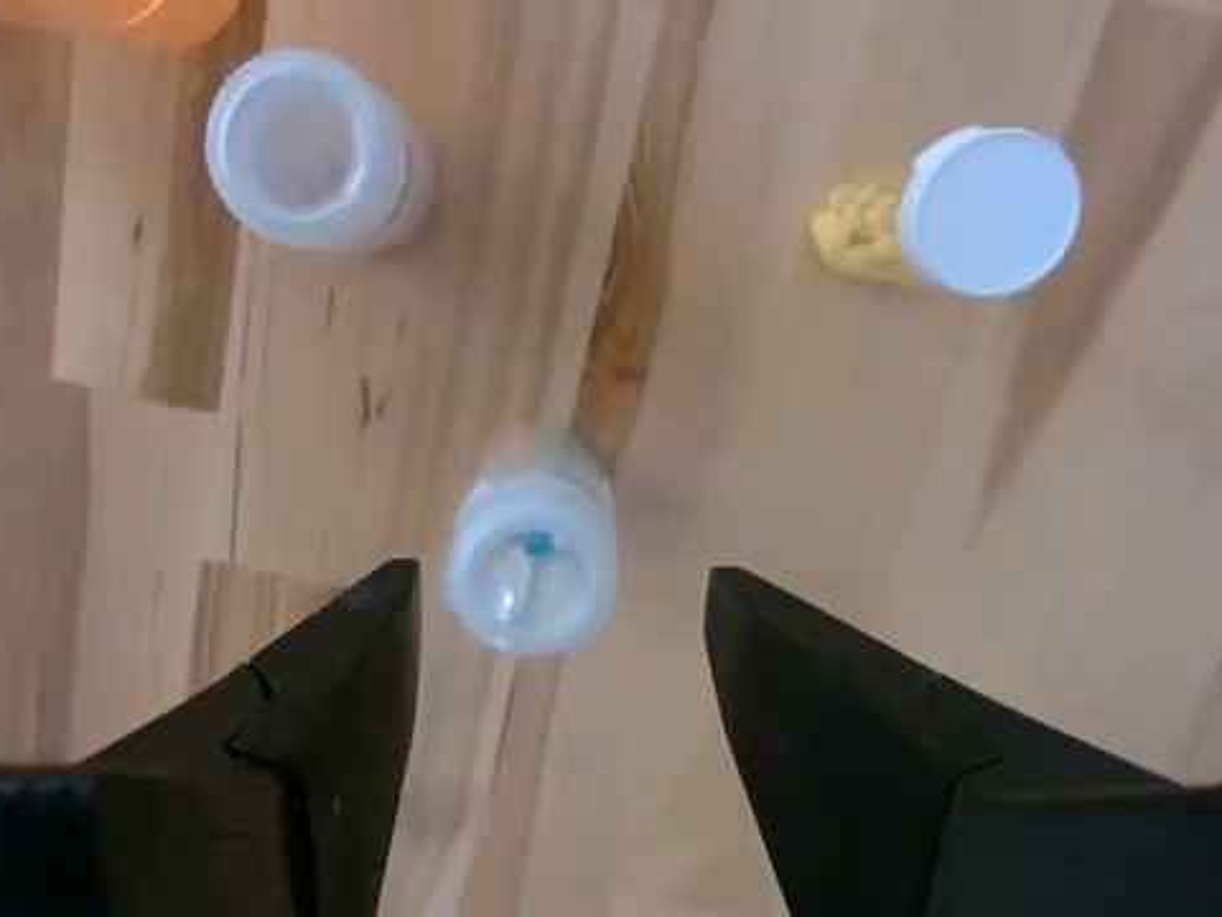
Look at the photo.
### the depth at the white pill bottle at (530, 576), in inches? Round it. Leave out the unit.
6

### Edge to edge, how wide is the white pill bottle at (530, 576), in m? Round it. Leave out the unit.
0.03

